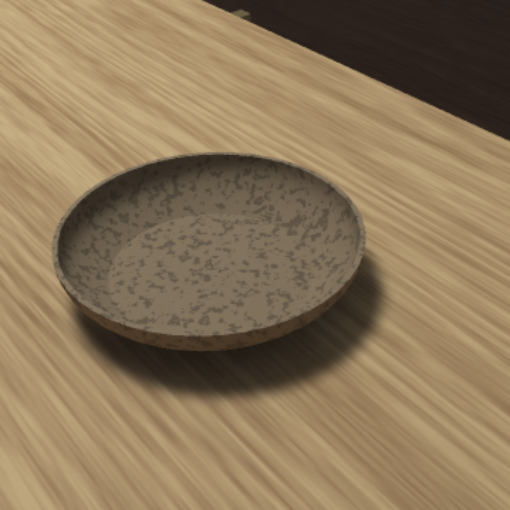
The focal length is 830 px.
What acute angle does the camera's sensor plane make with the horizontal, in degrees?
About 53°.
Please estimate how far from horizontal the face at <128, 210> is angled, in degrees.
About 40°.
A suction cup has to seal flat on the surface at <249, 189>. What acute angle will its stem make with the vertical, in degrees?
About 42°.
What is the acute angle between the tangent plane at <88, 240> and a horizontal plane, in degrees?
About 43°.
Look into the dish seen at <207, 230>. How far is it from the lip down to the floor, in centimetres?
About 2.4 cm.
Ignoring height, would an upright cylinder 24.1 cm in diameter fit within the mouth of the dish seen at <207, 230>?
Nope.
